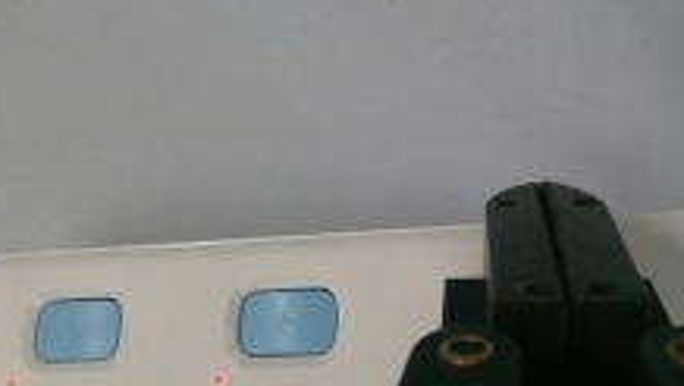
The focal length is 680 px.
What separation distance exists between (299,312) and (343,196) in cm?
4.0

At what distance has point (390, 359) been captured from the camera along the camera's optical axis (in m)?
0.113

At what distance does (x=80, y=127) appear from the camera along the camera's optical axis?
0.188 metres

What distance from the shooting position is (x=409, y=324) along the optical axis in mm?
113

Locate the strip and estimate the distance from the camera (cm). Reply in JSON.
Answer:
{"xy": [277, 268], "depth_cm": 12.6}

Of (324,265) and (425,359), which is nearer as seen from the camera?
(425,359)

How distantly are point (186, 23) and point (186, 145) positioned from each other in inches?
1.32

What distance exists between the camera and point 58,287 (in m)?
0.142

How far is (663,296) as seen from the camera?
0.096 metres

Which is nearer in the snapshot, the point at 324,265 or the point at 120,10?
the point at 324,265

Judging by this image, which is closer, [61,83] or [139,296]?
[139,296]

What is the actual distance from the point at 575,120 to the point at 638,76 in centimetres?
1.6

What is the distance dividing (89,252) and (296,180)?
4.5cm

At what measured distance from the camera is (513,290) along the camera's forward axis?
2.88 inches

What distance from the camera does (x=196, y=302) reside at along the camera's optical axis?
130mm

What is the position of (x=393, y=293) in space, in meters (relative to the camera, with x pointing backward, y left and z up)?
(-0.116, -0.009, -0.017)

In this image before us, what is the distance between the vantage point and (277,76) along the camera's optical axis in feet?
0.557

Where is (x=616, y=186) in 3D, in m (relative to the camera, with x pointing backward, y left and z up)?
(-0.132, -0.056, 0.001)
